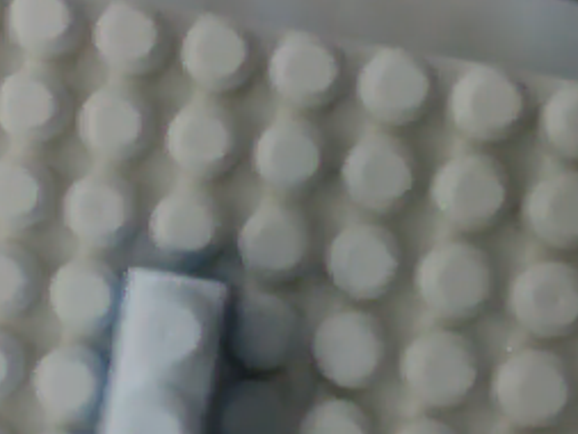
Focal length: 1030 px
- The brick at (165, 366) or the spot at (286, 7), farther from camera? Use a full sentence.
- As for the brick at (165, 366) and the spot at (286, 7), the farther away is the spot at (286, 7).
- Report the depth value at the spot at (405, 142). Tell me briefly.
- The camera depth at the spot at (405, 142) is 14.7 inches.
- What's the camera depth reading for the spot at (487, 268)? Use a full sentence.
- Measured from the camera, the spot at (487, 268) is 14.7 inches away.
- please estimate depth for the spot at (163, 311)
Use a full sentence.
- The camera is separated from the spot at (163, 311) by 13.5 inches.
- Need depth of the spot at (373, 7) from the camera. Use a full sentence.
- The camera sees the spot at (373, 7) at a depth of 16.0 inches.
